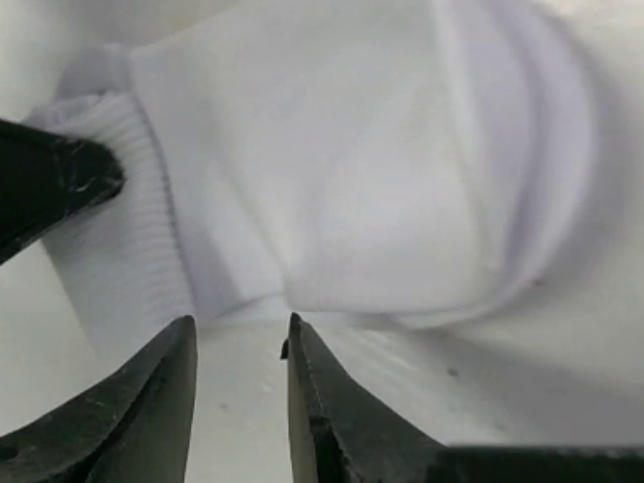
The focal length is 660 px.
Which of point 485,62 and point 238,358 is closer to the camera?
point 485,62

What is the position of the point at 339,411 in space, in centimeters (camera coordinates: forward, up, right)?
(9.3, -2.4, 0.2)

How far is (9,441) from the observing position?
78 mm

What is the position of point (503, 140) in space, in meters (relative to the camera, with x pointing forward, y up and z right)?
(0.144, 0.021, 0.038)

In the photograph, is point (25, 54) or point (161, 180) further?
point (25, 54)

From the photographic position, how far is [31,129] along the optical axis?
0.17 meters

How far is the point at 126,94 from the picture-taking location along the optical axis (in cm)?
19.1

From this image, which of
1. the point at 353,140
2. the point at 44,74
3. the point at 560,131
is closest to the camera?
the point at 560,131

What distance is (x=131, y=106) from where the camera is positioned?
0.19 meters

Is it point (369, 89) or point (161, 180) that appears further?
point (161, 180)

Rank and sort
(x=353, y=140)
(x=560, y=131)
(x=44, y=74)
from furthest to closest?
(x=44, y=74) > (x=353, y=140) > (x=560, y=131)

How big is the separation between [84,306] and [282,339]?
0.07 meters

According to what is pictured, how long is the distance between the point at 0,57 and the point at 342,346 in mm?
166

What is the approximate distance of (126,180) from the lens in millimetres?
197

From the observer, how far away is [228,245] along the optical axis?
0.19 meters

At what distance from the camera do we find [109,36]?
0.663 feet

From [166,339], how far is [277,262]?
6.1cm

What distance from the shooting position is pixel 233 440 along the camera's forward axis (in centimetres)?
20.9

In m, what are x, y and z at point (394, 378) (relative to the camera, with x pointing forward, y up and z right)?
(0.173, -0.036, 0.019)

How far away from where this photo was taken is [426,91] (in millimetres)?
151

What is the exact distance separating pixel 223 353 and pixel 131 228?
48 millimetres

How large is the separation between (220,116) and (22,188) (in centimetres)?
5.7

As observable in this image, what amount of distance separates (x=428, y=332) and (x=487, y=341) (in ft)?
0.05
